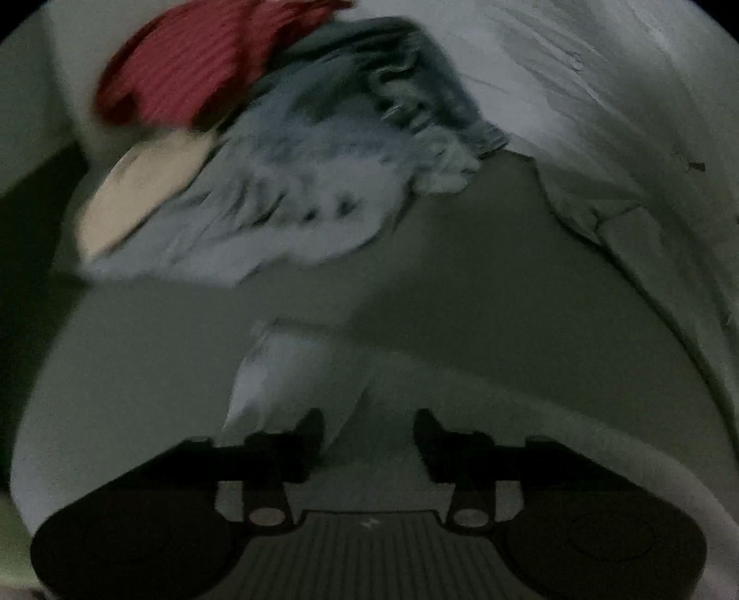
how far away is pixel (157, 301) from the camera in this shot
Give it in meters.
0.256
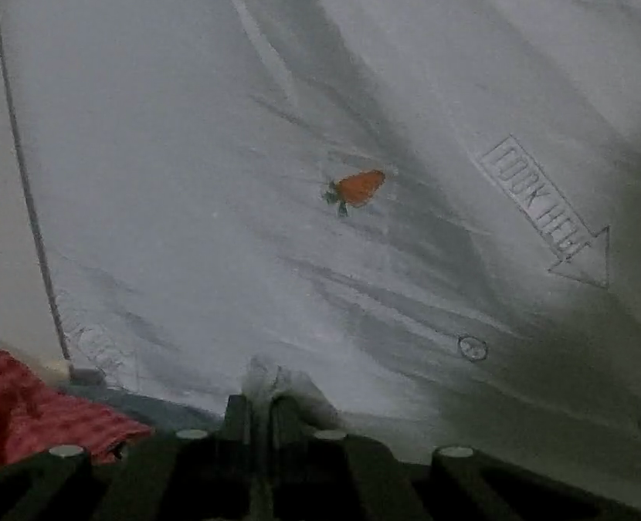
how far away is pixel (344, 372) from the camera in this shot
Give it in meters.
0.524
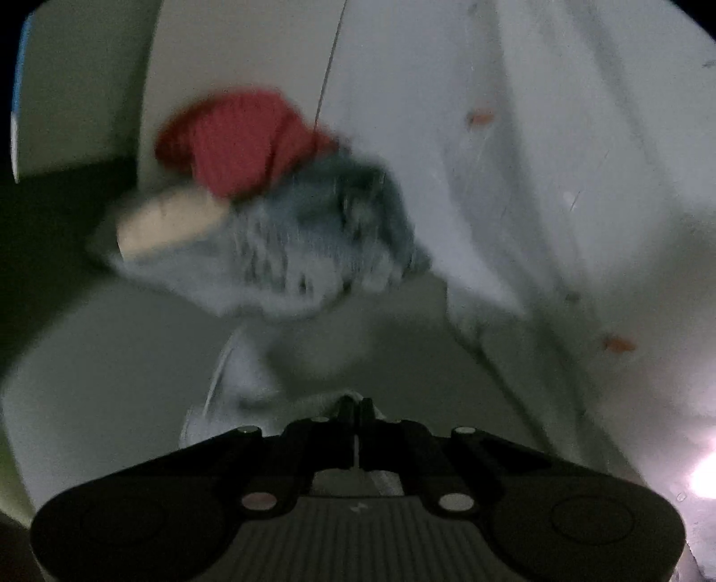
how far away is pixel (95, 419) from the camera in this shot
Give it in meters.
0.239
